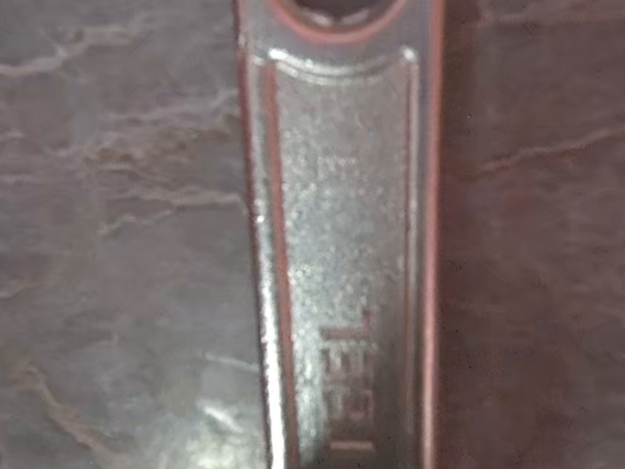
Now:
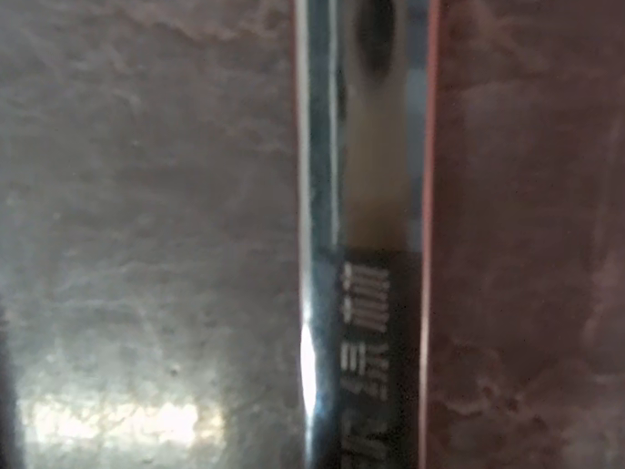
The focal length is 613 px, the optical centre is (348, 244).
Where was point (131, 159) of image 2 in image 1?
[617, 371]
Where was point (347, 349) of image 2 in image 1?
moved
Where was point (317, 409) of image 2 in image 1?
moved
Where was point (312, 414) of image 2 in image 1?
moved
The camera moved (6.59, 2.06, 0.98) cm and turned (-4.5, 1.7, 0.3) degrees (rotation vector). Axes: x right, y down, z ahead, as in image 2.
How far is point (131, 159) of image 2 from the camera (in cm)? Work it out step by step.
Same point in image 1: (617, 371)
Lens distortion: small, but non-square pixels can throw off triangulation
Estimated depth ≈ 8.2 cm
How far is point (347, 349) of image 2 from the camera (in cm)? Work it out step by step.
Same point in image 1: it moved, so can't triangulate
Estimated depth ≈ 8.2 cm
